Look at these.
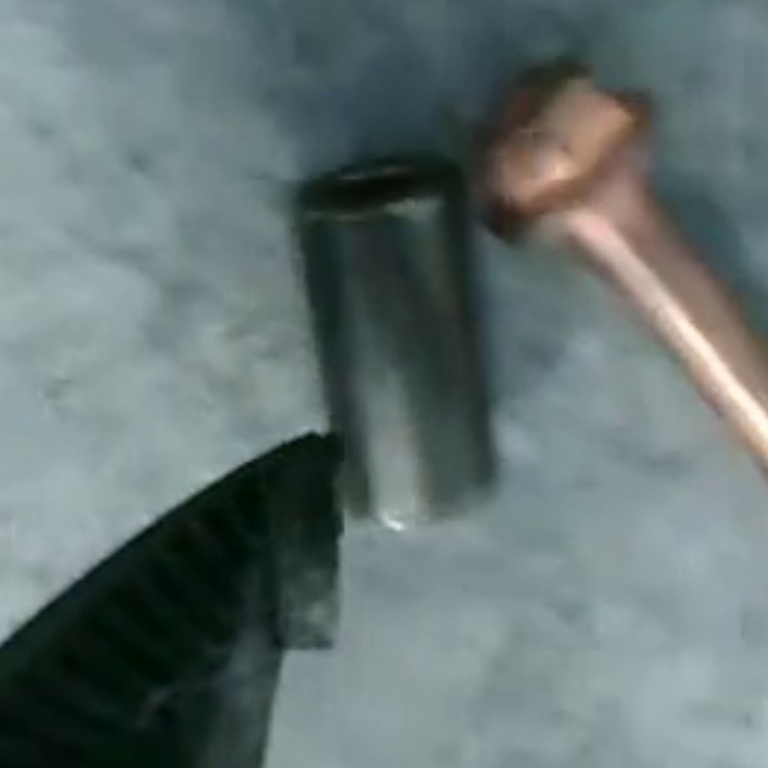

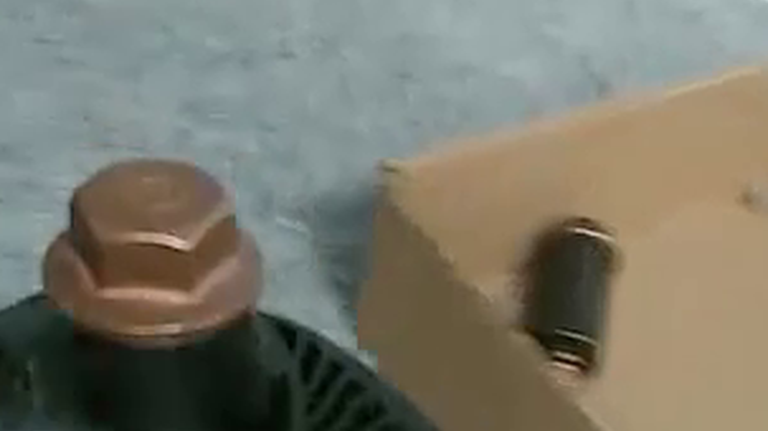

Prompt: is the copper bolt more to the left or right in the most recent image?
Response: left

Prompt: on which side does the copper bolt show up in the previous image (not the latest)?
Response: right

